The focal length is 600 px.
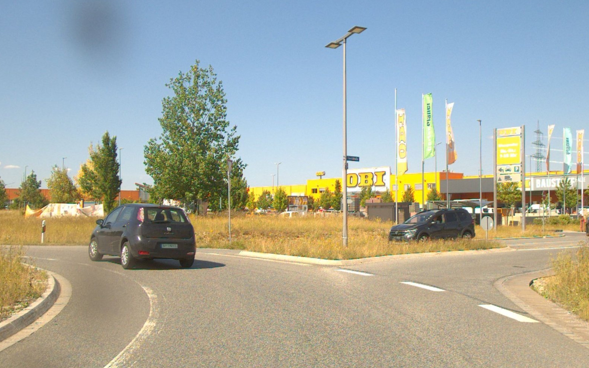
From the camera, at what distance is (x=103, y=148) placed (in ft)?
174

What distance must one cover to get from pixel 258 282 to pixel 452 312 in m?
4.47

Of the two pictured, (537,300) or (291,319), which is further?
(537,300)

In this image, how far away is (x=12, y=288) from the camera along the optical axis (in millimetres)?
8287

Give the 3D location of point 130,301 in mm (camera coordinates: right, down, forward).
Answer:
(-2462, 1692, 9148)

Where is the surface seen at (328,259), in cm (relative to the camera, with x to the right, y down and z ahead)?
(94, 198, 1667)

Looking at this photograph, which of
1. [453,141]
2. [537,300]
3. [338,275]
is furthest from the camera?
[453,141]

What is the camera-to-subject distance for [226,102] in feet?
139

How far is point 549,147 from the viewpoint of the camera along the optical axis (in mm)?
58589

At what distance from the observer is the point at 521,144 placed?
41.7 meters

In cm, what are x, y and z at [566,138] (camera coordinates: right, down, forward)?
(2773, -443, 6076)

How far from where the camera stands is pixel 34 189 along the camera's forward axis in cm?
6524

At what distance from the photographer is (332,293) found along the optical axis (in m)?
10.1

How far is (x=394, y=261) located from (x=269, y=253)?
3.91 m

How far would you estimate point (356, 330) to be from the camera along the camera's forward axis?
284 inches

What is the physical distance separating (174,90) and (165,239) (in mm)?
31435

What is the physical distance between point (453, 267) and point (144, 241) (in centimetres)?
819

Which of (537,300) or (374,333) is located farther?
(537,300)

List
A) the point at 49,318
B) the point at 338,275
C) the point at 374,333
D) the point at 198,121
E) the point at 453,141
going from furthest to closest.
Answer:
1. the point at 453,141
2. the point at 198,121
3. the point at 338,275
4. the point at 49,318
5. the point at 374,333

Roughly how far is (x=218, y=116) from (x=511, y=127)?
20.6 metres

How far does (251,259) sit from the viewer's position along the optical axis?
1727 centimetres

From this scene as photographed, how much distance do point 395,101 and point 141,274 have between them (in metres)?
31.7

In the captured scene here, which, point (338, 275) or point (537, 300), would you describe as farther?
point (338, 275)
